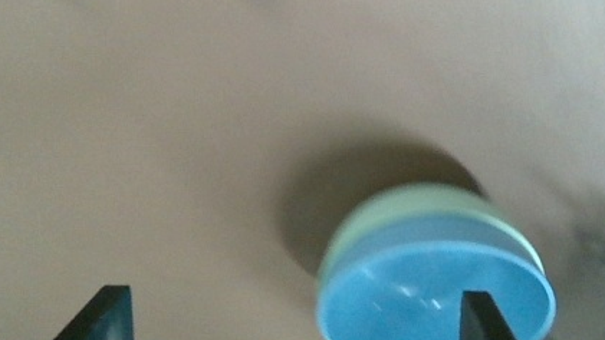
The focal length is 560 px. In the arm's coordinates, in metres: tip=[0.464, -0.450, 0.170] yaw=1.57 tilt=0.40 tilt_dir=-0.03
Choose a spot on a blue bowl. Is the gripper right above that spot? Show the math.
Blue bowl: pixel (418, 246)
Going straight down, the gripper lands at: (315, 77)
Offset right in the picture ≈ 0.050 m
Offset up in the picture ≈ -0.053 m
Picture right, in the arm's axes = (cos(yaw), sin(yaw)) = (cos(1.57), sin(1.57)) = (0.001, 1.000)
Picture up, in the arm's axes = (-sin(yaw), cos(yaw)) = (-1.000, 0.001)
Move = offset right * picture right + offset up * picture up = 0.050 * (0.001, 1.000) + (-0.053) * (-1.000, 0.001) = (0.053, 0.050) m
New position = tip + move = (0.464, -0.450) + (0.053, 0.050) = (0.517, -0.400) m
Distance to move = sqrt(0.053^2 + 0.050^2) = 0.073 m
Lined up (within 0.02 m)? 0.073 >= 0.02, so no
